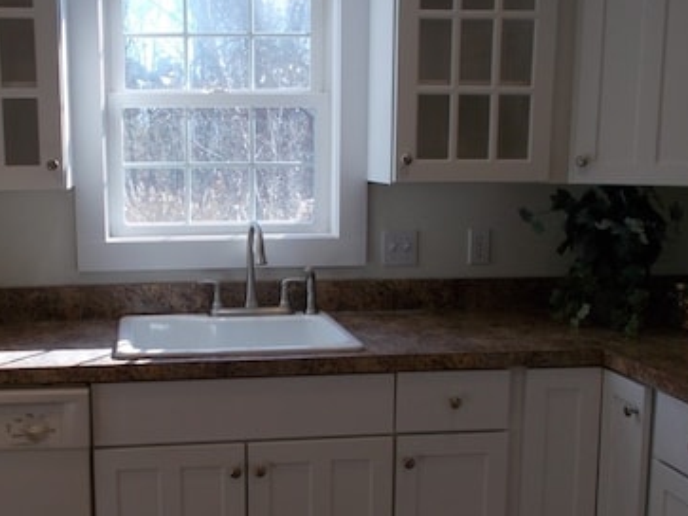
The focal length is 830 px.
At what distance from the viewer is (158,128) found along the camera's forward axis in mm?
2501

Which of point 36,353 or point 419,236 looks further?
point 419,236

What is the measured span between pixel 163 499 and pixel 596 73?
1.60 meters

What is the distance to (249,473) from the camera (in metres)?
1.98

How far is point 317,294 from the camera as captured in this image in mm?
2545

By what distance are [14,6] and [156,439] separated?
1.16 m

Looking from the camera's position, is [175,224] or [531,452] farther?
[175,224]

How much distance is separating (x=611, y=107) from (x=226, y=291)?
3.93 ft

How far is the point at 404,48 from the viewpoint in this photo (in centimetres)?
226

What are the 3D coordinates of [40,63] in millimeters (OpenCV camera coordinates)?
(-783, -502, 2089)

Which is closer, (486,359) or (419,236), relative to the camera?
(486,359)

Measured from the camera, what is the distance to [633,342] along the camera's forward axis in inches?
87.7

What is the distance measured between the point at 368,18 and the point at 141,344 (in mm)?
1168

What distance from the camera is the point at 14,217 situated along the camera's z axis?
2359 millimetres

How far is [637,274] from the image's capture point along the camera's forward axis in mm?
2352

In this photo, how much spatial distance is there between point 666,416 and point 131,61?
1741mm

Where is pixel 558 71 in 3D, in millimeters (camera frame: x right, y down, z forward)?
(585, -513, 2379)

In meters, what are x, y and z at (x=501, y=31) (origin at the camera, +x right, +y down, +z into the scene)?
(0.42, -0.61, 2.33)

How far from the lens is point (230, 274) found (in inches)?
98.9

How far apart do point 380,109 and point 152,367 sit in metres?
1.01

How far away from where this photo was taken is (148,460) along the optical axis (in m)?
1.93
